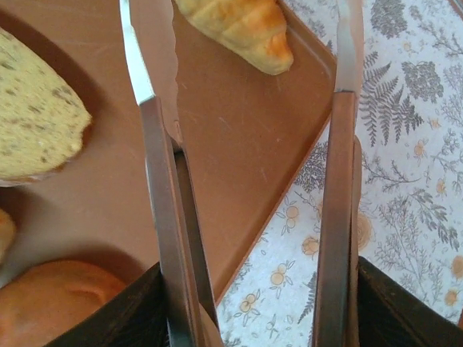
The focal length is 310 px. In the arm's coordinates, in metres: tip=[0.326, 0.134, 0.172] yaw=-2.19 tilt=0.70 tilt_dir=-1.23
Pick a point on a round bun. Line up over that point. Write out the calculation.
Round bun: pixel (56, 295)
Where the gripper would land: (169, 226)
Gap right in the picture ~ -0.069 m
Gap up in the picture ~ -0.031 m
Picture right, in the arm's axes = (cos(yaw), sin(yaw)) = (cos(-2.19), sin(-2.19)) = (-0.580, -0.814)
Picture up, in the arm's axes = (-sin(yaw), cos(yaw)) = (0.814, -0.580)
Move = gap right * picture right + gap up * picture up = -0.069 * (-0.580, -0.814) + (-0.031) * (0.814, -0.580) = (0.015, 0.074) m
Goal = tip + move = (0.326, 0.134) + (0.015, 0.074) = (0.341, 0.208) m
Distance to move = sqrt(0.015**2 + 0.074**2) = 0.076 m
Lined up to begin with (within 0.02 m)? 0.076 >= 0.02, so no
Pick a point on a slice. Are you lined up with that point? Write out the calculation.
Slice: pixel (43, 119)
Where the gripper would land: (169, 226)
Gap right in the picture ~ -0.080 m
Gap up in the picture ~ 0.071 m
Picture right, in the arm's axes = (cos(yaw), sin(yaw)) = (cos(-2.19), sin(-2.19)) = (-0.580, -0.814)
Picture up, in the arm's axes = (-sin(yaw), cos(yaw)) = (0.814, -0.580)
Move = gap right * picture right + gap up * picture up = -0.080 * (-0.580, -0.814) + 0.071 * (0.814, -0.580) = (0.104, 0.024) m
Goal = tip + move = (0.326, 0.134) + (0.104, 0.024) = (0.430, 0.158) m
Distance to move = sqrt(0.104**2 + 0.024**2) = 0.107 m
Lined up (within 0.02 m)? 0.107 >= 0.02, so no
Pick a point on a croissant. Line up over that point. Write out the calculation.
Croissant: pixel (232, 7)
Where the gripper would land: (169, 226)
Gap right in the picture ~ 0.035 m
Gap up in the picture ~ 0.160 m
Picture right, in the arm's axes = (cos(yaw), sin(yaw)) = (cos(-2.19), sin(-2.19)) = (-0.580, -0.814)
Picture up, in the arm's axes = (-sin(yaw), cos(yaw)) = (0.814, -0.580)
Move = gap right * picture right + gap up * picture up = 0.035 * (-0.580, -0.814) + 0.160 * (0.814, -0.580) = (0.110, -0.121) m
Goal = tip + move = (0.326, 0.134) + (0.110, -0.121) = (0.436, 0.013) m
Distance to move = sqrt(0.110**2 + (-0.121)**2) = 0.164 m
Lined up to begin with (within 0.02 m)? 0.164 >= 0.02, so no
